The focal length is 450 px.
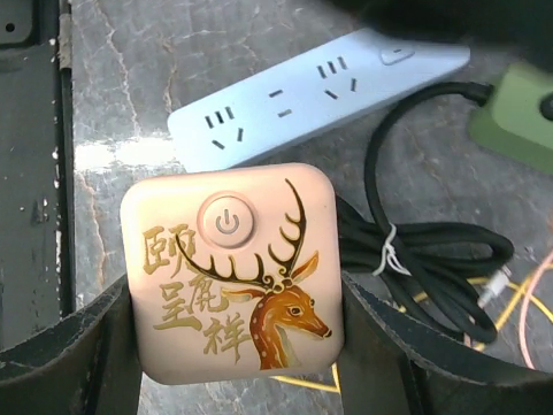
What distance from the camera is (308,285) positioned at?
0.12 m

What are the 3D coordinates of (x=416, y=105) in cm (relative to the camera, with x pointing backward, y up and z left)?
(-28.6, 6.3, -8.6)

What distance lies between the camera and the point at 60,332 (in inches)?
3.50

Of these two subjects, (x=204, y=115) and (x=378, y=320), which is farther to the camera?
(x=204, y=115)

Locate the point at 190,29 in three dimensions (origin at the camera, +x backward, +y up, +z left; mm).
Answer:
(-291, 116, 56)

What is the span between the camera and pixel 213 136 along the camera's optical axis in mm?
256

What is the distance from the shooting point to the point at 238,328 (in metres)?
0.12

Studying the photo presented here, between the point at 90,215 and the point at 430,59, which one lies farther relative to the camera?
the point at 90,215

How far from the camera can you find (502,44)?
0.10m

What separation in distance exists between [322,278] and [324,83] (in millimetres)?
167

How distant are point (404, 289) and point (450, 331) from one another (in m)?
0.04

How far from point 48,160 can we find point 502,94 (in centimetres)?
27.5

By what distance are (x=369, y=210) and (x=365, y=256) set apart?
0.04 m

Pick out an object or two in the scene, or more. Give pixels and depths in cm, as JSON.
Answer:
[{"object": "white power strip", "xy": [309, 91], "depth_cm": 26.0}, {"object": "pink plug block", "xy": [232, 274], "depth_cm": 11.8}]

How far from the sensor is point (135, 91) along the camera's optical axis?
28.8 centimetres

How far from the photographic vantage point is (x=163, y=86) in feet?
0.95

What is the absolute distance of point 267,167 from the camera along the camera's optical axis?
12.0 centimetres

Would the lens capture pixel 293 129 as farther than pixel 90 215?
No
